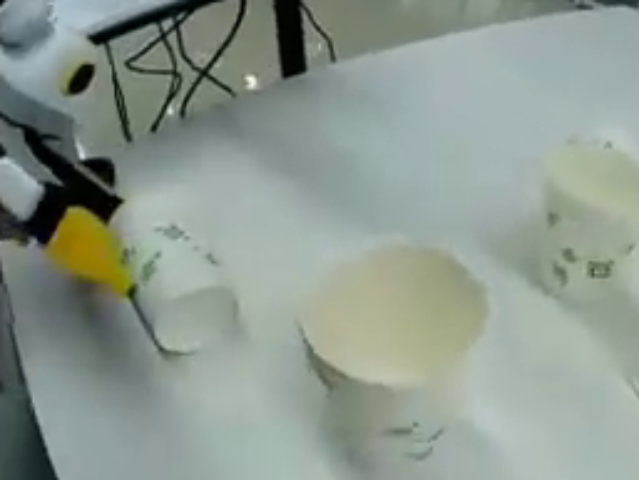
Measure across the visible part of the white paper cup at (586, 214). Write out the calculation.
Physical span: about 7.6 cm
Edges: (545, 161), (623, 262)
Span in pixels = sqrt((623 - 545)^2 + (262 - 161)^2) = 128 px
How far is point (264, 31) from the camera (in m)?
2.760
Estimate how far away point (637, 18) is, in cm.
89.6
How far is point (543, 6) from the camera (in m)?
3.293
